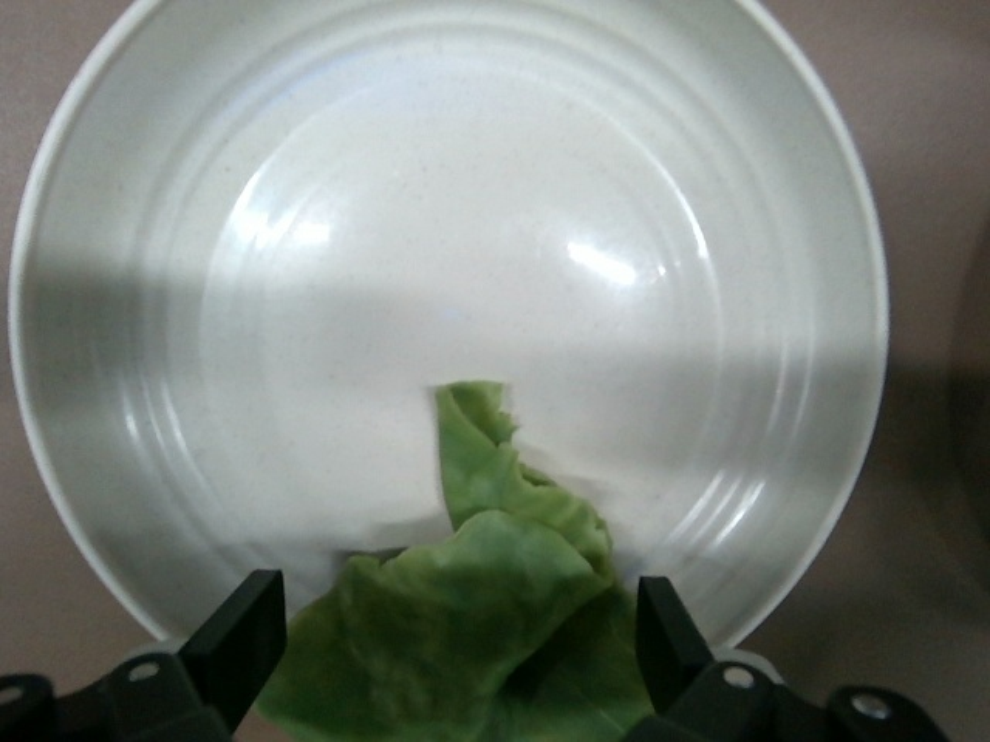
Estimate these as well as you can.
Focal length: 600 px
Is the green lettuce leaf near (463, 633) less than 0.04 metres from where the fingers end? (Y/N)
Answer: Y
